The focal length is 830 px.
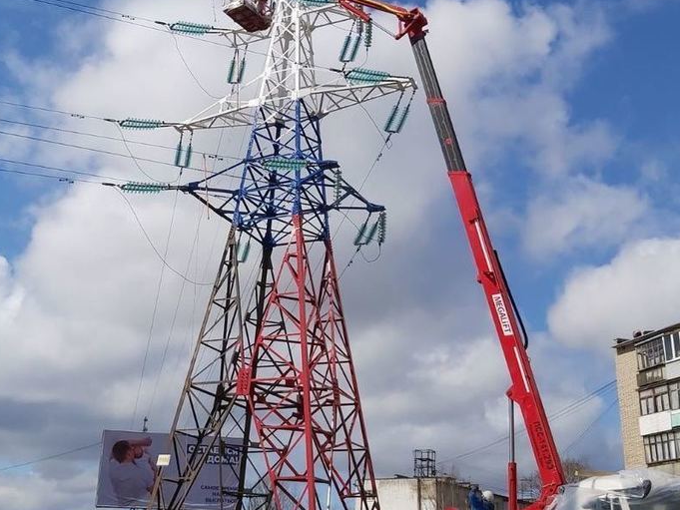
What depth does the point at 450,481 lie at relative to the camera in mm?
74745

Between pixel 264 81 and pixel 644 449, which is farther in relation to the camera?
pixel 644 449

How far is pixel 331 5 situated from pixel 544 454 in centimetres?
1531

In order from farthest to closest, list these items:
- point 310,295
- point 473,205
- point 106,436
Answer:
point 106,436 → point 310,295 → point 473,205

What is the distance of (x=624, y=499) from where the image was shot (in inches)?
446

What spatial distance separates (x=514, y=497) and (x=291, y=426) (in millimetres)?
8110

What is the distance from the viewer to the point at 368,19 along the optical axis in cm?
2470

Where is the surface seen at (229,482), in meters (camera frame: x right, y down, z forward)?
(-6.11, 12.49, 45.29)

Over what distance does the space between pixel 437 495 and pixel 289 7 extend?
56.4 meters

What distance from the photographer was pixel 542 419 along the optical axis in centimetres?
1581

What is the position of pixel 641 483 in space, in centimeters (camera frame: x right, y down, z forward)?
(397, 303, 1138)

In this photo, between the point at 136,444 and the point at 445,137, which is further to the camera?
the point at 136,444

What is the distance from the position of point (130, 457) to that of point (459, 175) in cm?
3339

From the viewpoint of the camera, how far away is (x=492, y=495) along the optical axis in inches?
606

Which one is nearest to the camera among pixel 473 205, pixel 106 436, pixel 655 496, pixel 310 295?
pixel 655 496

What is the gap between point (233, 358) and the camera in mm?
24421

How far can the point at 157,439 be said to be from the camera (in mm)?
46683

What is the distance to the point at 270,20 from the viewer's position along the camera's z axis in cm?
2664

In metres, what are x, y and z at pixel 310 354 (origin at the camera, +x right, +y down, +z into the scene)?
(-0.82, 2.67, 22.31)

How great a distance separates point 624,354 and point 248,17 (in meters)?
33.5

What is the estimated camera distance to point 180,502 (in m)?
23.6

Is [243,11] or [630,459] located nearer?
[243,11]

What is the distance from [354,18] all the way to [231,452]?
59.2ft
